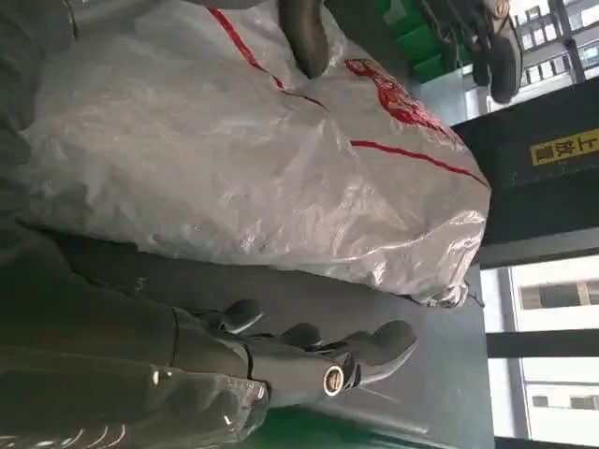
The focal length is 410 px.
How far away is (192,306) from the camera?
0.174 meters

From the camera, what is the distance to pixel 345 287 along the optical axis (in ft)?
0.900

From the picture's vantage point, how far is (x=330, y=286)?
0.261 meters

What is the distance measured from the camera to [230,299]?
0.192 metres

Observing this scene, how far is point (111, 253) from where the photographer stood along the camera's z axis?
14.8 centimetres

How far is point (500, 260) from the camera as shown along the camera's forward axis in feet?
1.069
